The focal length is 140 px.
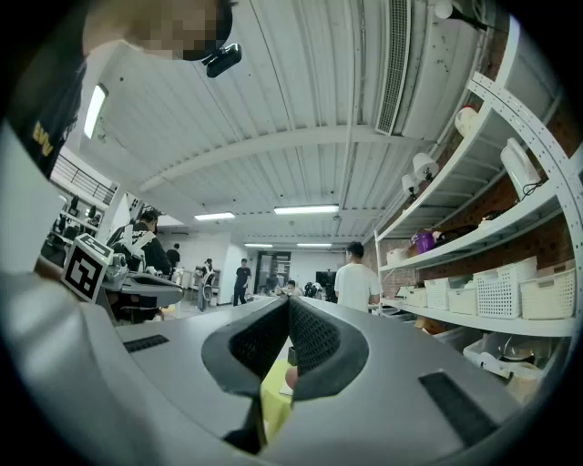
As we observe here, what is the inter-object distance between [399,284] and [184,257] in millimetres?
6854

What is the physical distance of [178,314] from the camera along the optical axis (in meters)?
2.241

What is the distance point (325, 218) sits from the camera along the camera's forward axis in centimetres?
367.1

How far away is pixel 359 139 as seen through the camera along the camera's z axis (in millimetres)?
1282

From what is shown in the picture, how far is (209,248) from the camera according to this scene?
4844 mm

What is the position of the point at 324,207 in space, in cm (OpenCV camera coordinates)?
(61.8, -38.8, 241.4)

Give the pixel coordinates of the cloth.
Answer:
(271, 394)

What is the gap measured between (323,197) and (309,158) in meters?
1.085

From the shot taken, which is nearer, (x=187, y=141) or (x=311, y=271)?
(x=187, y=141)

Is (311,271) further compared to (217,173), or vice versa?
(311,271)

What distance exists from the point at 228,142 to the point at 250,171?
0.621 metres

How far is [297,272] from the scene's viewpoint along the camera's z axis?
530.0cm

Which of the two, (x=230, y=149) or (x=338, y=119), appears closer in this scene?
(x=338, y=119)

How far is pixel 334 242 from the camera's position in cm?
501.2

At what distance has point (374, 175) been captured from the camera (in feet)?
6.666

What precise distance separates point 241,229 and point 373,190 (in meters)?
4.425

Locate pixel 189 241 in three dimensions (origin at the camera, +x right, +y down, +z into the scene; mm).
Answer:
(-4149, 543, 4945)

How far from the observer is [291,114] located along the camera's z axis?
1.289 m
